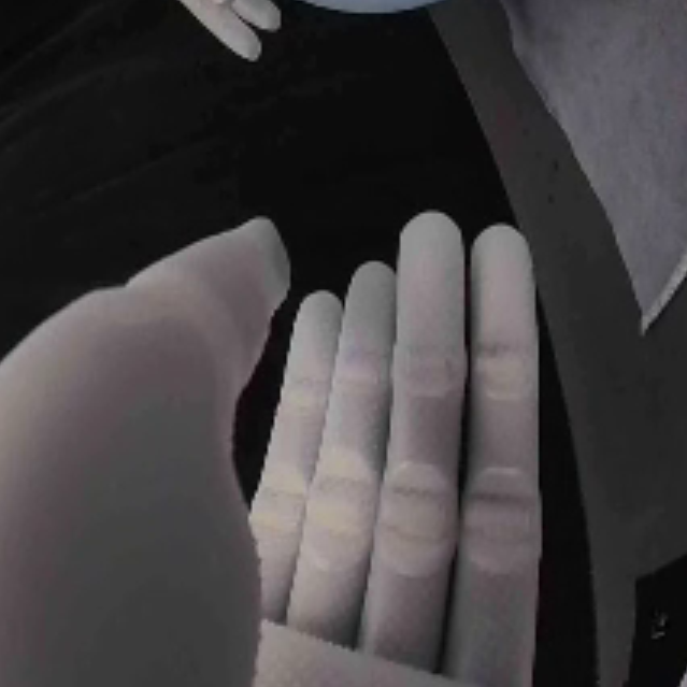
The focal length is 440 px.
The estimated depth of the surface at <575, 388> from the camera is 290 mm.
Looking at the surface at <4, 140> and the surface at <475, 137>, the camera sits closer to the surface at <475, 137>.
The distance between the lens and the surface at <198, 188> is 779 mm.
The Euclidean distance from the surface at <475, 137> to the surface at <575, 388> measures 583 mm.
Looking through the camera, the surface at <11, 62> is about 1023 mm away.
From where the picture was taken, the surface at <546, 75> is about 255 mm away.
